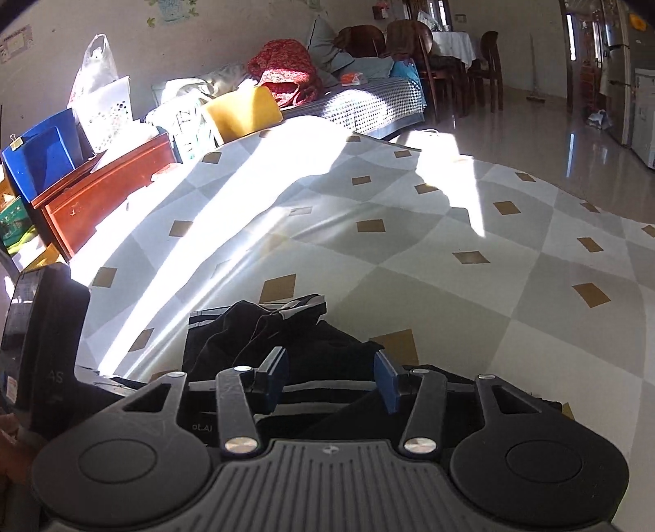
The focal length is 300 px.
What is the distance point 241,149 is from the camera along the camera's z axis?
72.8cm

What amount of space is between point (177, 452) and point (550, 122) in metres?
3.325

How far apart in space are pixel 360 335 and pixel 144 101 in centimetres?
144.9

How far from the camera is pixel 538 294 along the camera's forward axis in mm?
278

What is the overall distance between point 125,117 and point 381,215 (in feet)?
3.018

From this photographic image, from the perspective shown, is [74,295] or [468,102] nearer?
[74,295]

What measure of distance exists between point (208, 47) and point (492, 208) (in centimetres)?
161.3

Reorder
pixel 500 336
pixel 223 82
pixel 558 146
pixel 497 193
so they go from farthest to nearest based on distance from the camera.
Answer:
pixel 558 146 → pixel 223 82 → pixel 497 193 → pixel 500 336

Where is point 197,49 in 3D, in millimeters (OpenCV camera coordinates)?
(-684, -1215, 1121)

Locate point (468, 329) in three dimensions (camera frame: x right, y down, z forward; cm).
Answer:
(13.3, 4.3, 27.0)

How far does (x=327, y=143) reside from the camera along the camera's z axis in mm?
797

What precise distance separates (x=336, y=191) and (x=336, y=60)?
171.0cm

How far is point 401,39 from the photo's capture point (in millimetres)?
1547

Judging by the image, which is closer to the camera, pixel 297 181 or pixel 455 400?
pixel 455 400

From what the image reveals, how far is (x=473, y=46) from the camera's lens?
1.653 meters

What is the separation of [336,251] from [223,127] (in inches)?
24.75

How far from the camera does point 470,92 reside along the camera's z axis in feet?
6.700

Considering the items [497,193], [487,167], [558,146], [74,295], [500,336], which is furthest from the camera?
[558,146]

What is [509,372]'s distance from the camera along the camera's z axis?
225mm

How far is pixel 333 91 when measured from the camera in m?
1.395

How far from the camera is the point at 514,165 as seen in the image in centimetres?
138.3

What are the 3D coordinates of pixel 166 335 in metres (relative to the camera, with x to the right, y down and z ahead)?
(-0.226, 0.071, 0.375)

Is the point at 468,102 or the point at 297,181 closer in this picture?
the point at 297,181
